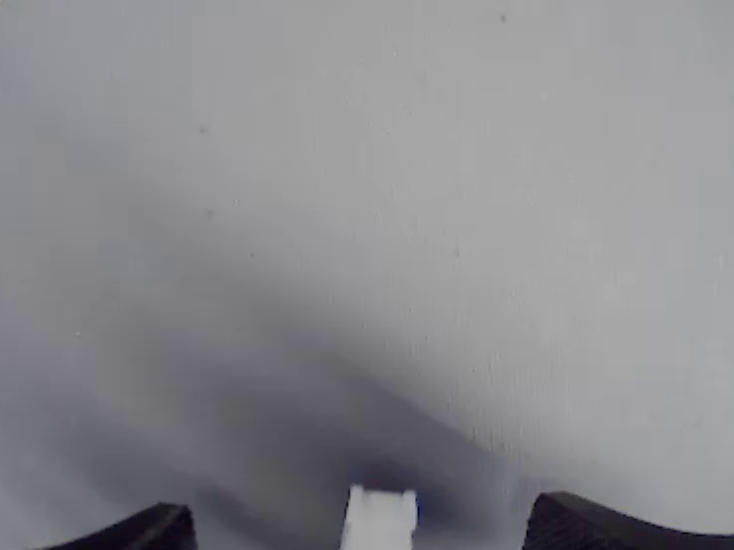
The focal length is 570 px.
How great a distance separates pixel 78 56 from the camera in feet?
0.299

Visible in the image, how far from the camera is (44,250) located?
0.308 feet

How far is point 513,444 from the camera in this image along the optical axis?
0.303ft

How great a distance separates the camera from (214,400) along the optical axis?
0.309ft

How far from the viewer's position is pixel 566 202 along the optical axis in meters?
0.089

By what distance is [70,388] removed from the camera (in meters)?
0.096

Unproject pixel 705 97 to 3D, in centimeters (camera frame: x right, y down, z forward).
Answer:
(7.0, -3.4, 8.6)

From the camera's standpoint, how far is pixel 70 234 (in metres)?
0.093

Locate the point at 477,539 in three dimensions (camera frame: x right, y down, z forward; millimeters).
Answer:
(22, 53, 94)

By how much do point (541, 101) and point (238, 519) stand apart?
0.096 m

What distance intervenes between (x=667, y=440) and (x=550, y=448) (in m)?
0.029

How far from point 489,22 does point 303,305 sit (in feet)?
0.191

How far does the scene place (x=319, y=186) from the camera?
0.298 feet

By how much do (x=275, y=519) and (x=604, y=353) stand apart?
68 millimetres

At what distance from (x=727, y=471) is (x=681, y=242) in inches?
2.57

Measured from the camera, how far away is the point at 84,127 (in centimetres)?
9.2

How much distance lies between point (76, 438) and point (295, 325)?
2.26 inches

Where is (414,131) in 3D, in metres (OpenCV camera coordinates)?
(0.008, -0.023, 0.090)
